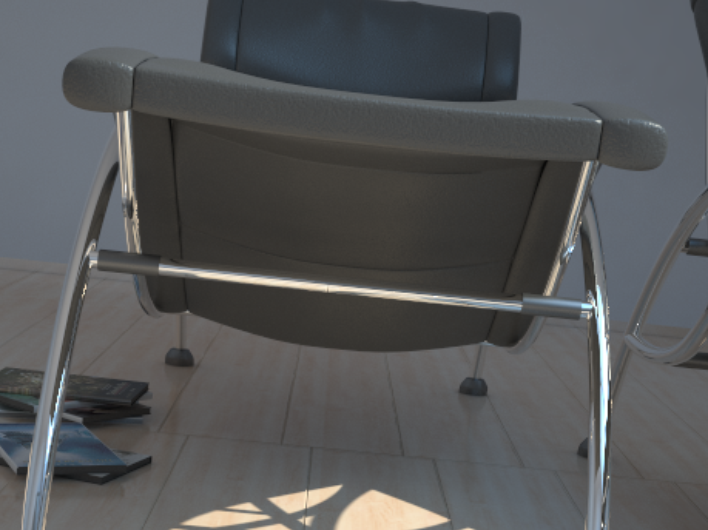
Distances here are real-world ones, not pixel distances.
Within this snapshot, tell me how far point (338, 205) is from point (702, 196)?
622 millimetres

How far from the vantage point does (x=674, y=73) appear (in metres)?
4.99

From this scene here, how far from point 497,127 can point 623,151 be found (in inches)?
5.2

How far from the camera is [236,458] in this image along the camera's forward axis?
2.61m

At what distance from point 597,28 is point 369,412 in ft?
7.60

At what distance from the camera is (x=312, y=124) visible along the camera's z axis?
4.62 feet

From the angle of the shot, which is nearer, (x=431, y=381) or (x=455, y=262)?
(x=455, y=262)

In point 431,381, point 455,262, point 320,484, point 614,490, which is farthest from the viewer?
point 431,381

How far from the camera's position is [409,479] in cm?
258

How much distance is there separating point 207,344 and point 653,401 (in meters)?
1.25

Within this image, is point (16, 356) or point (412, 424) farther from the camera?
point (16, 356)

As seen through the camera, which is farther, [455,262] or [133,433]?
[133,433]

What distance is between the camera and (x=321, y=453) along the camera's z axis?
2719 millimetres

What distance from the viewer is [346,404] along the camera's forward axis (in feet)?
10.6

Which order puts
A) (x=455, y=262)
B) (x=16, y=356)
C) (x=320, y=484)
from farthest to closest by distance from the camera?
(x=16, y=356) > (x=320, y=484) > (x=455, y=262)

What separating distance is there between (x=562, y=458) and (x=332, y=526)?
82 centimetres

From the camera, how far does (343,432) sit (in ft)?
9.62

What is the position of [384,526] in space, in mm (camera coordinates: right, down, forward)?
(51, 437, 2261)

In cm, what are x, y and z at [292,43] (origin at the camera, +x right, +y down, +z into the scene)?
(-14, -50, 315)

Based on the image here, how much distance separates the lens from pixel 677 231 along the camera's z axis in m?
2.40

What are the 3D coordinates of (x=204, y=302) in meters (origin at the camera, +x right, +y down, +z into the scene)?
(-0.26, 0.07, 2.40)

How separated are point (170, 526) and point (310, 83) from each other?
4.27 ft

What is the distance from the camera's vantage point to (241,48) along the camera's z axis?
313 cm
